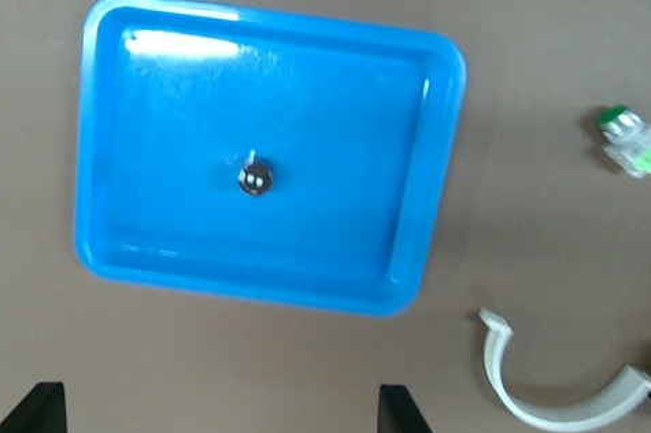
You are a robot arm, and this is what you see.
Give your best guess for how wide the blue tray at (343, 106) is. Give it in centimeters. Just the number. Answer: 33.3
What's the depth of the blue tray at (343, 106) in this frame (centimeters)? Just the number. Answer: 49.3
